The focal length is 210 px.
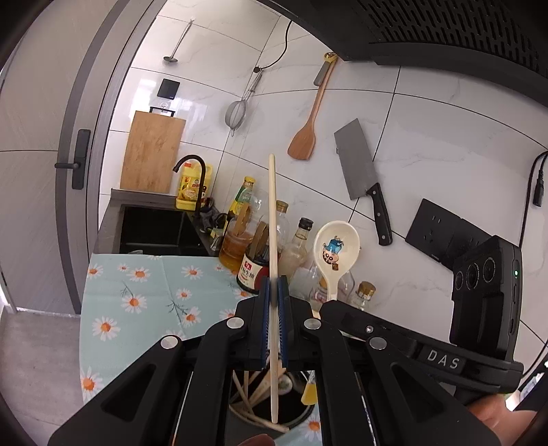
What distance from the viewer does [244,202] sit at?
59.1cm

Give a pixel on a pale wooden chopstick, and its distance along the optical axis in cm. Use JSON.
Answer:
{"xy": [272, 220], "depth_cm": 14.8}

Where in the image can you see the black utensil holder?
(291,410)

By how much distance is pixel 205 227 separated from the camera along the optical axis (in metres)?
0.82

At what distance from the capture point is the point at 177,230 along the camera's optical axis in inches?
38.01

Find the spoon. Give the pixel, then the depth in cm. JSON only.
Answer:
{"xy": [334, 250], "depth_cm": 17.2}

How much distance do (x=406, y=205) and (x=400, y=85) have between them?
11.17 inches

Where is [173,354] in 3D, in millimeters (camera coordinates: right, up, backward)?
(-37, -45, -60)

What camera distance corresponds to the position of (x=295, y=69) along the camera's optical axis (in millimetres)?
620

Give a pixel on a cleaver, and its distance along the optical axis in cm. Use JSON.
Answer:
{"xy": [363, 172], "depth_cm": 41.3}

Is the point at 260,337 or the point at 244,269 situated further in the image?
the point at 244,269

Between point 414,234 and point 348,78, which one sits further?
point 348,78

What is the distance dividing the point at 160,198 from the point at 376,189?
91.8cm

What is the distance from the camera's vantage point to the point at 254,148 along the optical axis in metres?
0.78

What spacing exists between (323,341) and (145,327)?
0.41 metres

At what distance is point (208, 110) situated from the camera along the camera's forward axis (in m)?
0.86

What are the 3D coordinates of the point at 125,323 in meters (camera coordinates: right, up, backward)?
(-0.296, -0.185, -0.308)

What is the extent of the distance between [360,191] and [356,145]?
107mm

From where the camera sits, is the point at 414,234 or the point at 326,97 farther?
the point at 326,97

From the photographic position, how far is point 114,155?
2.319ft

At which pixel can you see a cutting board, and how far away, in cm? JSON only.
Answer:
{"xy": [151, 154], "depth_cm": 79.3}

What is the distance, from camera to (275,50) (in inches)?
28.98

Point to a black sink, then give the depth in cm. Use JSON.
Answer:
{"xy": [154, 228], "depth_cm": 88.8}
